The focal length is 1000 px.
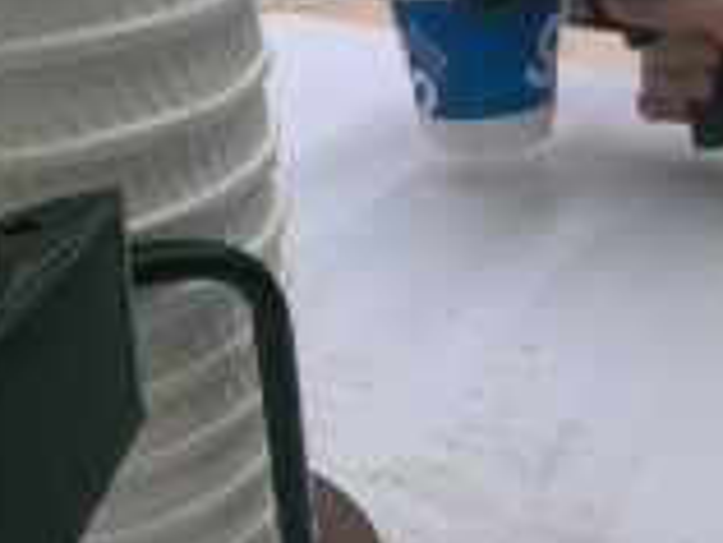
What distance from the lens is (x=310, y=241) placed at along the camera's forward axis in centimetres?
41.1

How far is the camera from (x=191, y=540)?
0.608 feet

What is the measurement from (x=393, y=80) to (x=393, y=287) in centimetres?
22.1

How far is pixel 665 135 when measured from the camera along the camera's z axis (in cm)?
48.9

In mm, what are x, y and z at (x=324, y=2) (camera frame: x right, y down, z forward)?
(-26, -200, 735)

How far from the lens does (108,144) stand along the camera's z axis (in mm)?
143

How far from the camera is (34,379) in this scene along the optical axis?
82mm

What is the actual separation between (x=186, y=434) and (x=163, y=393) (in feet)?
0.035

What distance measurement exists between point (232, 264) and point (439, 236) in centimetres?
26.2

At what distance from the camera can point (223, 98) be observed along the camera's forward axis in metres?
0.154

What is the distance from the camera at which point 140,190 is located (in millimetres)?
150

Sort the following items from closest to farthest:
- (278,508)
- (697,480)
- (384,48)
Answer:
1. (278,508)
2. (697,480)
3. (384,48)

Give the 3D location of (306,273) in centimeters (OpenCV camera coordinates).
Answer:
(-2.1, 0.0, 39.0)

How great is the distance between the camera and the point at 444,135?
1.402 feet

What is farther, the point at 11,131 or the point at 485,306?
the point at 485,306

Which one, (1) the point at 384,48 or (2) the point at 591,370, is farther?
(1) the point at 384,48

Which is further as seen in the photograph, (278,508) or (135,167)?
(278,508)

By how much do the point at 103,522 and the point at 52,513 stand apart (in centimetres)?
9.5

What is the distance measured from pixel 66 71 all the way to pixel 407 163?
0.343m

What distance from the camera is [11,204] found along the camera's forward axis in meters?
0.144

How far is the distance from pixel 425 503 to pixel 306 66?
1.204 feet

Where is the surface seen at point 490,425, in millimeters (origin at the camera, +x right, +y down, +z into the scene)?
(40, 47, 308)

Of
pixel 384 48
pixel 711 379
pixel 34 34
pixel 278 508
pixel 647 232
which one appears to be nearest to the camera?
pixel 34 34
